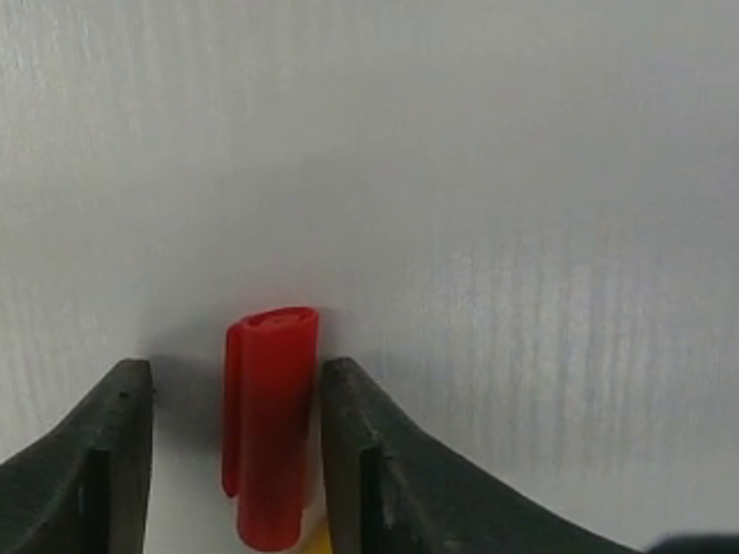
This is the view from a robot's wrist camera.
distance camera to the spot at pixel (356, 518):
112mm.
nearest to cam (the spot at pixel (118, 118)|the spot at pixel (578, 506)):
The spot at pixel (118, 118).
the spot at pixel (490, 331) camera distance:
151mm.
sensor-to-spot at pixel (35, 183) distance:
136mm.
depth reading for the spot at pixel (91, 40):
131mm.
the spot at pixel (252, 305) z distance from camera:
146mm.
